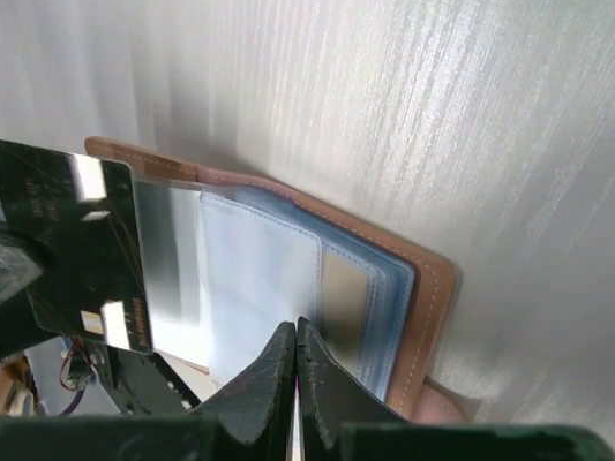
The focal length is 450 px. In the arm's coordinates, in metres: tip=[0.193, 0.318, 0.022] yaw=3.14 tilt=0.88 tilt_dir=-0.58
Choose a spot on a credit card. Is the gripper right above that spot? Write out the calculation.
Credit card: at (80, 242)
Where the gripper would land: (327, 314)
Error right in the image ≈ -0.078 m
Error up in the image ≈ 0.018 m
Image right, in the arm's axes = (cos(yaw), sin(yaw)) = (cos(3.14), sin(3.14)) = (-1.000, 0.002)
Image up, in the arm's axes = (-sin(yaw), cos(yaw)) = (-0.002, -1.000)
Move = error right × image right + error up × image up = -0.078 × (-1.000, 0.002) + 0.018 × (-0.002, -1.000) = (0.078, -0.018) m
Goal = tip + move = (0.193, 0.318) + (0.078, -0.018) = (0.271, 0.300) m
Distance to move = √(0.078² + (-0.018)²) = 0.080 m
Lined up (within 0.02 m)? 0.080 ≥ 0.02, so no
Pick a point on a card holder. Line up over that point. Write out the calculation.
Card holder: at (264, 259)
Where the gripper would land: (327, 314)
Error right in the image ≈ -0.018 m
Error up in the image ≈ 0.018 m
Image right, in the arm's axes = (cos(yaw), sin(yaw)) = (cos(3.14), sin(3.14)) = (-1.000, 0.002)
Image up, in the arm's axes = (-sin(yaw), cos(yaw)) = (-0.002, -1.000)
Move = error right × image right + error up × image up = -0.018 × (-1.000, 0.002) + 0.018 × (-0.002, -1.000) = (0.018, -0.018) m
Goal = tip + move = (0.193, 0.318) + (0.018, -0.018) = (0.211, 0.300) m
Distance to move = √(0.018² + (-0.018)²) = 0.025 m
Already lined up (within 0.02 m)? 0.025 ≥ 0.02, so no
